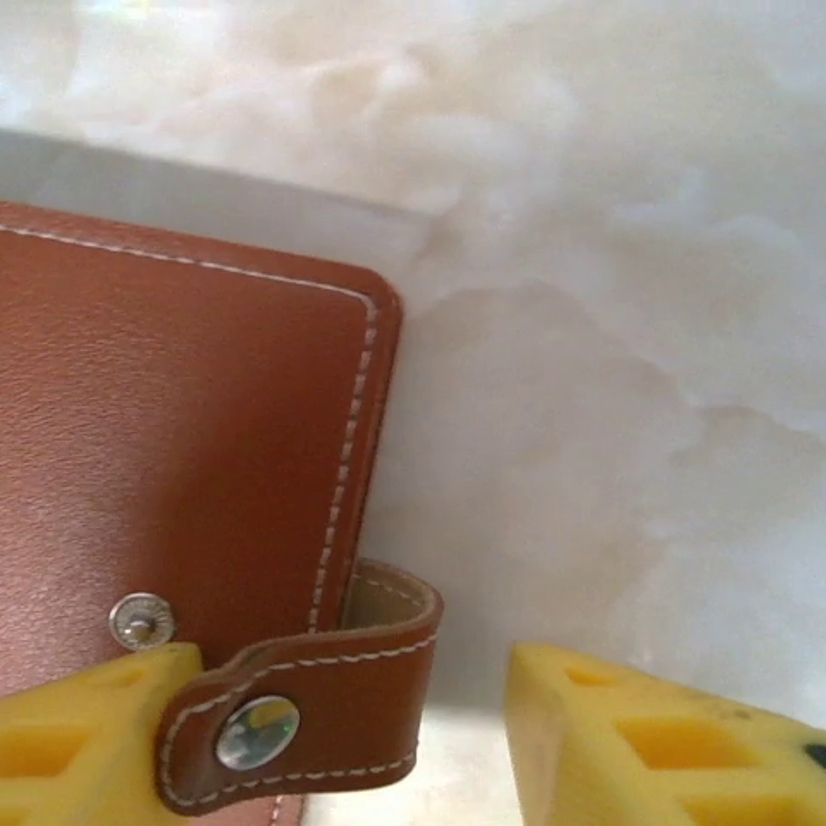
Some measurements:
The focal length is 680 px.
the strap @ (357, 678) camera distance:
7.9cm
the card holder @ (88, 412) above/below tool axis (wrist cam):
up 3.5cm
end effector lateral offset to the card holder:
left 3.5cm
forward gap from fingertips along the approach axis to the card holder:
1.1cm
